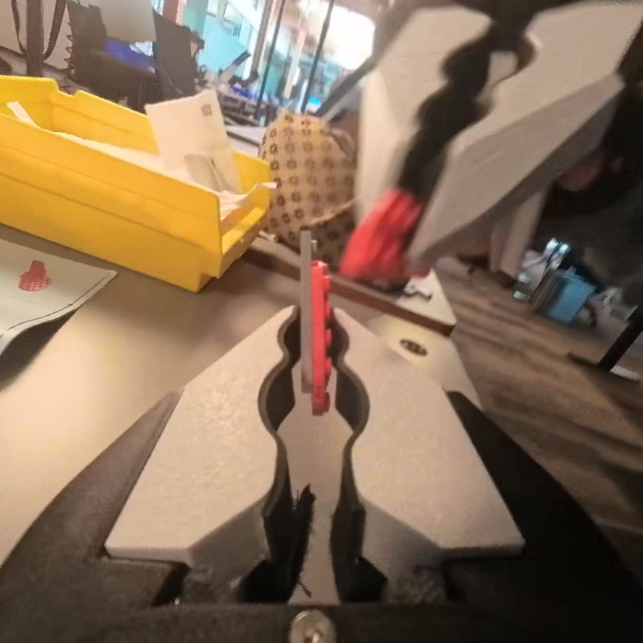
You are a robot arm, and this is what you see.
How much farther off is the spot at pixel (x=620, y=252) than the red plate at (x=320, y=341) (cm)? No need to be exact.
The gap is 11 centimetres.

depth check: the yellow bin at (x=62, y=178) vs the spot at pixel (x=51, y=302), which is farther
It's the yellow bin at (x=62, y=178).

How far are the red plate at (x=320, y=341) and the yellow bin at (x=62, y=178) from each other (cm)? No need to be exact.
Just about 36 centimetres.

Need the closer of the spot at pixel (x=582, y=399) and the spot at pixel (x=226, y=156) to the camera.
Looks like the spot at pixel (x=226, y=156).

What's the camera's distance to the spot at pixel (x=117, y=261) (cm)? No need to be exact.
I'd say 40 centimetres.

